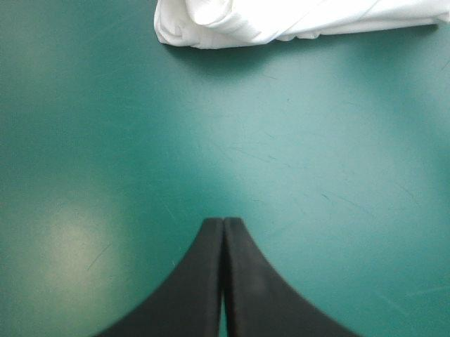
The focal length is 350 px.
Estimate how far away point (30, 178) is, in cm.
32.0
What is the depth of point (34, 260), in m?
0.313
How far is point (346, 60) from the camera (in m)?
0.333
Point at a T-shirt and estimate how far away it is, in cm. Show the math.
Pixel: (282, 21)
Opposite edges: (154, 24), (432, 24)
Size in the image = 432 - 154 = 278 px
Physical size ≈ 26.4 cm
Distance from the camera = focal length * physical size / size in the image = 350 * 26.4 / 278 = 33.2 cm
